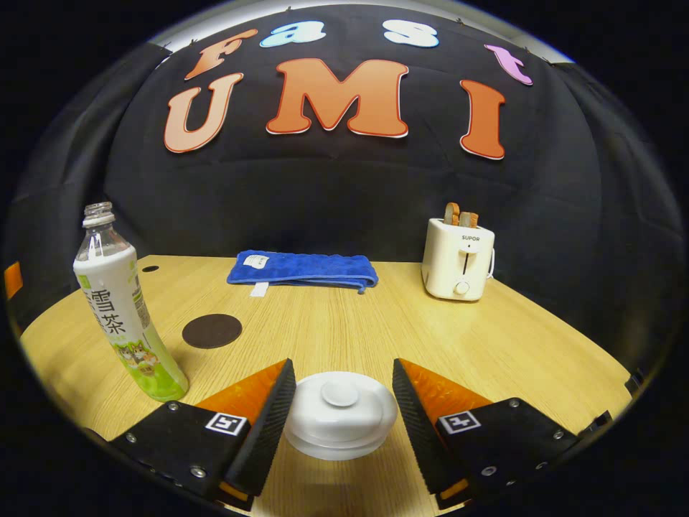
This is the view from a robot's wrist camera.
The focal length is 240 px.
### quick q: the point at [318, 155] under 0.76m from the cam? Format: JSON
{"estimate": true}

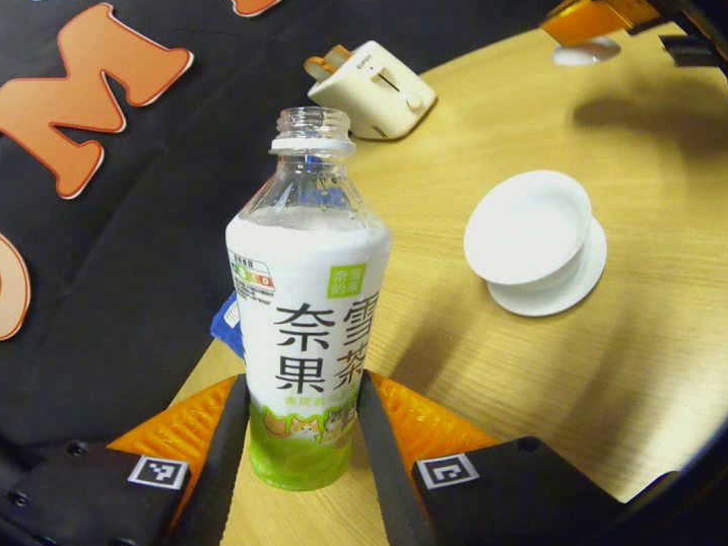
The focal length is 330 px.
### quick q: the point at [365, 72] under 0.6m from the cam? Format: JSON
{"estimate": true}

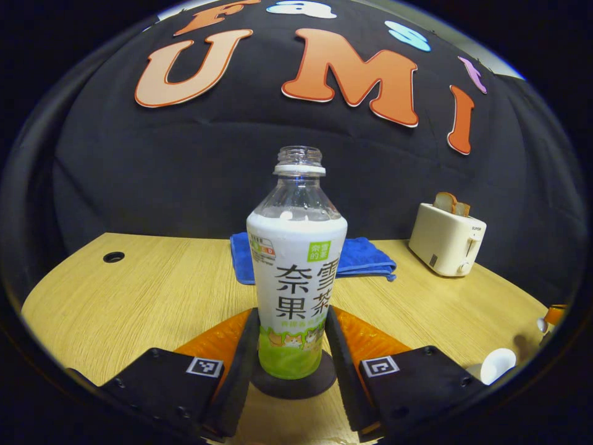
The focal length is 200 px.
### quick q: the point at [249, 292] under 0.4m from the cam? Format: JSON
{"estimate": true}

